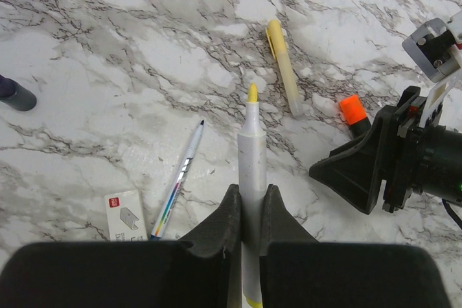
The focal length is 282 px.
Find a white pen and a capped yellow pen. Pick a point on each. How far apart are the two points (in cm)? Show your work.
White pen: at (252, 146), depth ≈ 11.3 cm
Capped yellow pen: at (282, 64), depth ≈ 32.9 cm
Gap in the image plane ≈ 10.5 cm
Depth gap = 32.9 - 11.3 = 21.6 cm
Distance = sqrt(gap in the image plane^2 + depth gap^2) = sqrt(10.5^2 + 21.6^2) = 24.0 cm
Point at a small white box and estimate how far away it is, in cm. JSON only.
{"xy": [126, 213], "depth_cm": 26.1}
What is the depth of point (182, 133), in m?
0.303
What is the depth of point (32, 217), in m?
0.253
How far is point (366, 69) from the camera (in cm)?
38.4
